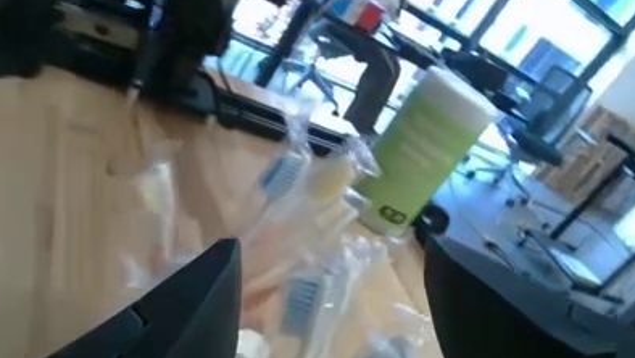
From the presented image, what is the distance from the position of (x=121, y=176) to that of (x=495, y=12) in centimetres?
435.6

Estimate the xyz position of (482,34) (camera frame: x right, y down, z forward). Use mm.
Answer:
(1363, -1199, 4371)

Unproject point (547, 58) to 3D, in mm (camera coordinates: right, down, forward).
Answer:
(1991, -1048, 4609)

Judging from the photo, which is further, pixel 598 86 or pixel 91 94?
pixel 598 86

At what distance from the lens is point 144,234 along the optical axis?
0.447m

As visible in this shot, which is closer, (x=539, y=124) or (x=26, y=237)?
(x=26, y=237)

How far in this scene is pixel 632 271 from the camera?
343.6cm

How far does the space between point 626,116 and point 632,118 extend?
0.172ft

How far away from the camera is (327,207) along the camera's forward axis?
288 mm

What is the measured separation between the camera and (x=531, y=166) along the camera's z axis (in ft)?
15.210

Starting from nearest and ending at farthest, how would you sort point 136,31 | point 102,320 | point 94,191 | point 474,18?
point 136,31 < point 102,320 < point 94,191 < point 474,18

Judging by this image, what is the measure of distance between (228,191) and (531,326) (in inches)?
20.71

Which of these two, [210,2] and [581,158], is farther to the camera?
[581,158]

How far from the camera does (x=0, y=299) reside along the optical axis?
0.324 m

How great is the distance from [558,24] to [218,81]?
4.493 meters

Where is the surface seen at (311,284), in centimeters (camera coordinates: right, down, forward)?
(-0.3, 5.2, 25.9)

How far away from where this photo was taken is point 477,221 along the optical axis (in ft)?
12.070

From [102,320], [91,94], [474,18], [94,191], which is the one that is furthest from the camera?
[474,18]

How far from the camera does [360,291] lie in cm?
57.0

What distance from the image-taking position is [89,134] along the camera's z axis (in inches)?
20.26

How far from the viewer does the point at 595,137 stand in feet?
13.930

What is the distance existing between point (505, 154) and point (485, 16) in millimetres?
1161

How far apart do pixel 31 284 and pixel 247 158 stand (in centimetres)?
34.9
